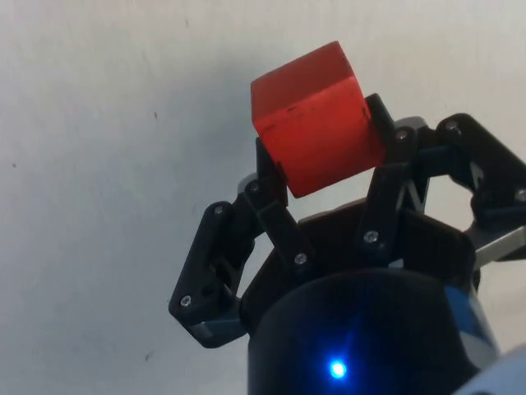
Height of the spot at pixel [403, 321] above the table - 27.6cm
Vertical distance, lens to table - 35.4cm
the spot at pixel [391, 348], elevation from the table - 28.1cm
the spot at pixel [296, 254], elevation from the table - 23.9cm
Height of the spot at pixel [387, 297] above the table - 26.9cm
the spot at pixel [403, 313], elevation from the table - 27.4cm
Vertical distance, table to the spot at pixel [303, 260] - 24.3cm
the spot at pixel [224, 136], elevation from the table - 0.0cm
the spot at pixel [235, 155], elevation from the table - 0.0cm
